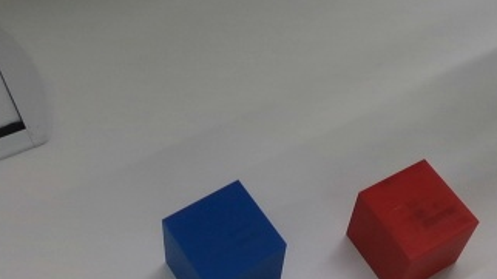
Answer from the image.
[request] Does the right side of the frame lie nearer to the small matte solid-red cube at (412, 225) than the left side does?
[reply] yes
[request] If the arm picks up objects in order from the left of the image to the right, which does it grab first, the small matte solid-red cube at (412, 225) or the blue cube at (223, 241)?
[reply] the blue cube
